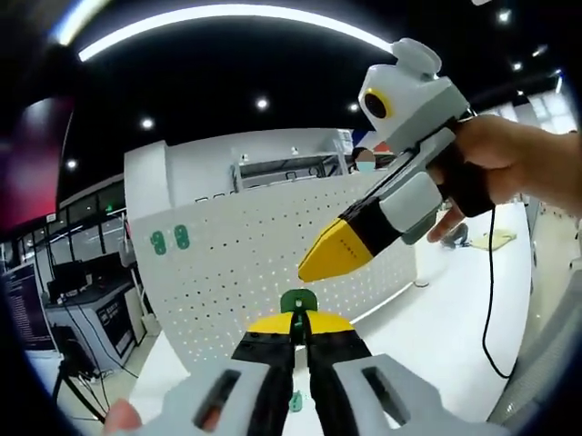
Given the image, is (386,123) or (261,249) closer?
(386,123)

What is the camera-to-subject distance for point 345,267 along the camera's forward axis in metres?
0.11

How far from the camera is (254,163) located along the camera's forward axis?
2217 mm

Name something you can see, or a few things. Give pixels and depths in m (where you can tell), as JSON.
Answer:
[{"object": "white pegboard mounting plate", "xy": [245, 263], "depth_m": 0.352}, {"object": "white table", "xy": [436, 327], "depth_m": 0.287}, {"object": "black cable", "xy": [491, 296]}]

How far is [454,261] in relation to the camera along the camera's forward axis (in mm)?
538

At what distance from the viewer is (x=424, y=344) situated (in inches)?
10.18

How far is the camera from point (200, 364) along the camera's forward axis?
29.8cm

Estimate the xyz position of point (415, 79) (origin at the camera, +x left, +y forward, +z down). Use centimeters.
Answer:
(-7.5, 7.8, -9.0)

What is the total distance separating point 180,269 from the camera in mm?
307

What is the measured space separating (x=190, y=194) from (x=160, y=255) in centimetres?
253.6

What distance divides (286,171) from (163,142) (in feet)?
6.54

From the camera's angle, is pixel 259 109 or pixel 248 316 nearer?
pixel 248 316

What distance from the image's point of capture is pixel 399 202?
85 mm

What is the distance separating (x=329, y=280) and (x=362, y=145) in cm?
388.9

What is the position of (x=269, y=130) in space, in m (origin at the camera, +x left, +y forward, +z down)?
(0.445, 2.952, -1.541)

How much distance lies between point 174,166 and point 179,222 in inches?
107.28

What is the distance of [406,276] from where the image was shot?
1.682 ft

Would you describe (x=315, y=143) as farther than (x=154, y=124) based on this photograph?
Yes
